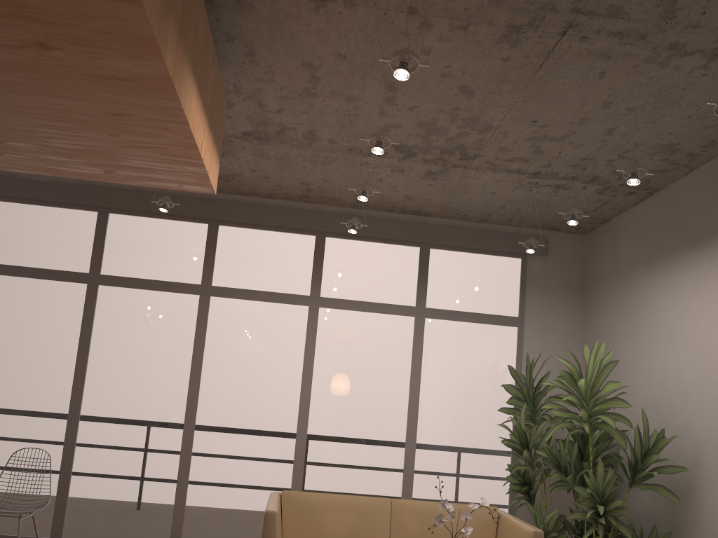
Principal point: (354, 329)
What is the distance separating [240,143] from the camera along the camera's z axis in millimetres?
4741

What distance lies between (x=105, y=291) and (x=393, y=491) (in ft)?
10.6

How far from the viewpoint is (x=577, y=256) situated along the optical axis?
243 inches

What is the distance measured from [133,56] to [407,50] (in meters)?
1.15

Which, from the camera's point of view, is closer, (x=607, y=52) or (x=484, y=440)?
(x=607, y=52)

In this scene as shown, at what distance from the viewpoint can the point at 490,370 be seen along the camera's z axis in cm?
594

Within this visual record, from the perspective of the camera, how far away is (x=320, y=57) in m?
3.49

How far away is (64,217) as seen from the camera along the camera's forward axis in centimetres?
575

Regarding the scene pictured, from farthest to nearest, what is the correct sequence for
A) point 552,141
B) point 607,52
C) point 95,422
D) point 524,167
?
point 95,422 > point 524,167 > point 552,141 > point 607,52

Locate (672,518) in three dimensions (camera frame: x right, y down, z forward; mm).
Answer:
(2248, 1344, 4382)

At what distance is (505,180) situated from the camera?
501 centimetres

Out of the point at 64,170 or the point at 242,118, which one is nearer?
the point at 64,170

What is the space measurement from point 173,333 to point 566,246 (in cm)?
392

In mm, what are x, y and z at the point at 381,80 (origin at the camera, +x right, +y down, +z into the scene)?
(159, -1478, 3672)

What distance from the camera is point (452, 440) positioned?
19.1ft

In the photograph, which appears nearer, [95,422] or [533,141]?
[533,141]

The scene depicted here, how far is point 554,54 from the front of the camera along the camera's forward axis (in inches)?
129

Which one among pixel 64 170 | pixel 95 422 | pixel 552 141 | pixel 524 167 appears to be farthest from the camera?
pixel 95 422

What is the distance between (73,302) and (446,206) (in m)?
3.54

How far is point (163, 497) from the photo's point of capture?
18.1 feet

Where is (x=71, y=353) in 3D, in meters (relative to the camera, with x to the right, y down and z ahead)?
(-2.56, 0.22, 5.60)

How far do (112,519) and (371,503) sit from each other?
2.50 meters

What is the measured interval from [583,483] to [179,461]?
11.2 feet
